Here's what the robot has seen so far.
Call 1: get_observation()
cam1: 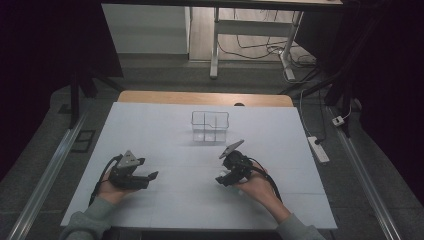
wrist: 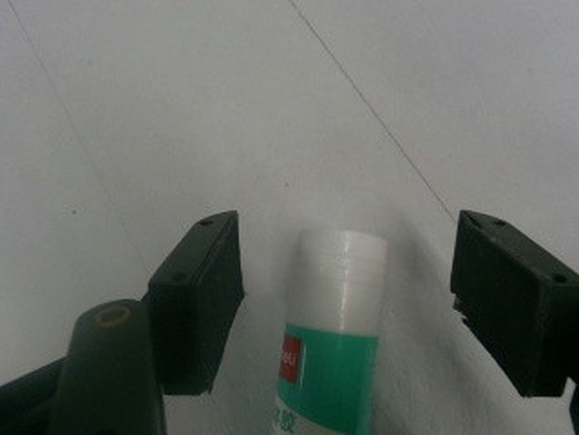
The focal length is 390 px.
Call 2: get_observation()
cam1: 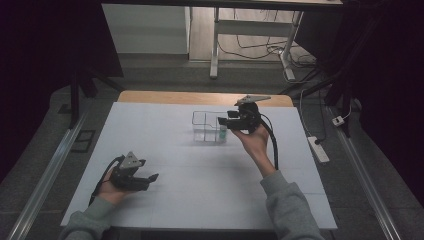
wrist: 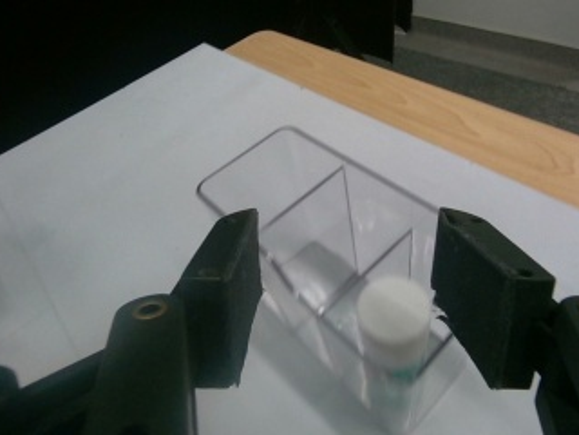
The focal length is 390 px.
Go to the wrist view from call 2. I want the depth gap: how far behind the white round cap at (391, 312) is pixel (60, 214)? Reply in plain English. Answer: About 9.0 inches further away.
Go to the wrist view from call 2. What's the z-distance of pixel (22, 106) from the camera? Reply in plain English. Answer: Close to 29.3 inches.
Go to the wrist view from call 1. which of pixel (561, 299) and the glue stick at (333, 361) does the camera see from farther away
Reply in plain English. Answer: The glue stick at (333, 361), I'd say.
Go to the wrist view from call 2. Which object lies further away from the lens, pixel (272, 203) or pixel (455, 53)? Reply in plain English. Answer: Pixel (455, 53), I'd say.
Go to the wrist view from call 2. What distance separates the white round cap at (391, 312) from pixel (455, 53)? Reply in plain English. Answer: About 68.3 inches, straight-line.
